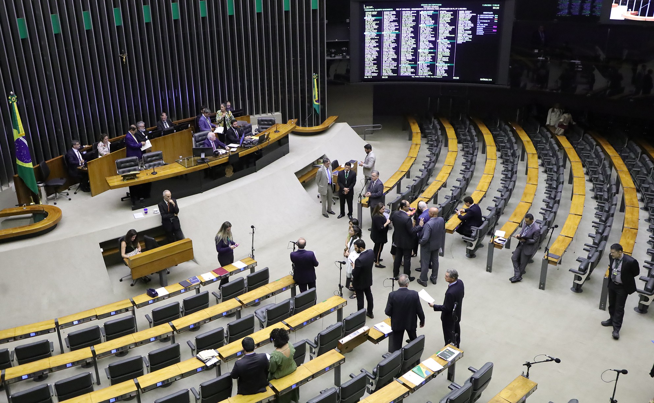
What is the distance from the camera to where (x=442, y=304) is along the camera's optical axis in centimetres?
781

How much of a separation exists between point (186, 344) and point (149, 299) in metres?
0.79

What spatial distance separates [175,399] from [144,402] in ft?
3.81

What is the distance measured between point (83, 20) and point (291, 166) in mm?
5492

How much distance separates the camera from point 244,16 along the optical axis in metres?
14.7

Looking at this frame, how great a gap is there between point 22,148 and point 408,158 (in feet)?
26.0

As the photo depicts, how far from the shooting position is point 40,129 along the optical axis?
11.6 metres

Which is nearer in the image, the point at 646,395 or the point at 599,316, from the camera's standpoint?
the point at 646,395

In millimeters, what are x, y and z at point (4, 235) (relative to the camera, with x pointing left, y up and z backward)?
(4801, -500, -8273)

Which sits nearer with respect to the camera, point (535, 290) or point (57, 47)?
point (535, 290)

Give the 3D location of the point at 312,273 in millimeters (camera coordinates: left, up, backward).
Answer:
(201, -1006, -7785)

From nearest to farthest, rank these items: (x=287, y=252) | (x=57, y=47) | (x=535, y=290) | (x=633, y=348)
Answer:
(x=633, y=348) → (x=535, y=290) → (x=287, y=252) → (x=57, y=47)

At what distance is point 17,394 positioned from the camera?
5.63 metres

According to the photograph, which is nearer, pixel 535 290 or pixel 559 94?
pixel 535 290

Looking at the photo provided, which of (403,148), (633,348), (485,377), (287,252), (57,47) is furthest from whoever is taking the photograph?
(403,148)

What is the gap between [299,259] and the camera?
7.64m

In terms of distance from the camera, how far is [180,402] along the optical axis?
18.0 feet

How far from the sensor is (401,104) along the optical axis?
18.5 meters

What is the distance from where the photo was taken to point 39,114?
38.0ft

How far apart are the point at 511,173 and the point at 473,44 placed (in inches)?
175

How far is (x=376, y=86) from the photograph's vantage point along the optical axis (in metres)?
18.2

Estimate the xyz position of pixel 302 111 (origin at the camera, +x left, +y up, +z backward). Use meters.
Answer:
(0.70, 2.62, -16.17)

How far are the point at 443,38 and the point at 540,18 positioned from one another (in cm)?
266
